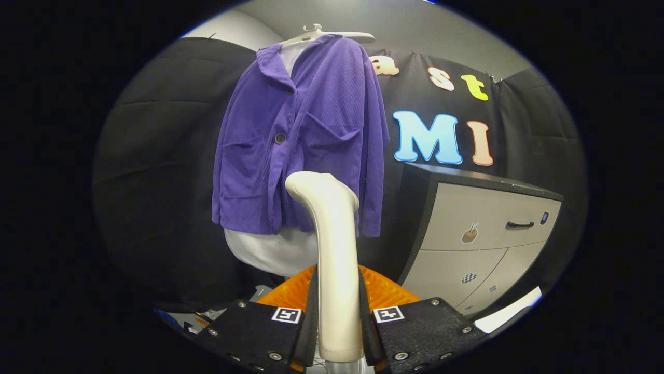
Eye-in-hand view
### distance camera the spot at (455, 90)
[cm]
Around 62.3cm.

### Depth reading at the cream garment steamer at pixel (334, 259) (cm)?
Around 11.4cm.

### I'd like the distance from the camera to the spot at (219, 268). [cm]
Around 71.9cm.

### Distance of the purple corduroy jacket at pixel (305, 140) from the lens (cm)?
Around 26.8cm.

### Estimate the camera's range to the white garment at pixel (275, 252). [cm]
Around 32.4cm.

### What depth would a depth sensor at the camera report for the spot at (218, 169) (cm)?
Around 34.1cm.

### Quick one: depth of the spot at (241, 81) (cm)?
Around 30.2cm.

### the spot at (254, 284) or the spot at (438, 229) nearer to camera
The spot at (438, 229).

